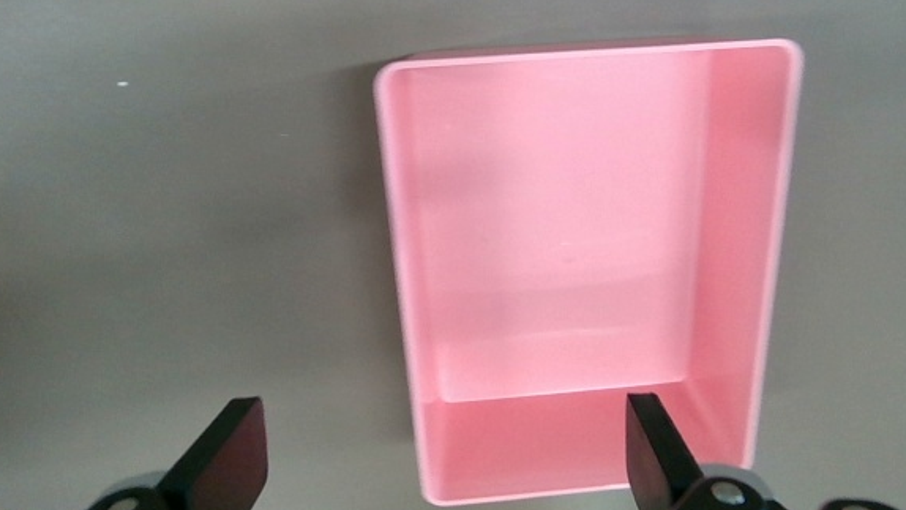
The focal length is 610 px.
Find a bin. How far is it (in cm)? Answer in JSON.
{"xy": [578, 229], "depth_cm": 48.2}
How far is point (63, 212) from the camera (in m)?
0.448
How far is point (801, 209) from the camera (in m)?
0.488
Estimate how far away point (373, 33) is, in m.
0.420
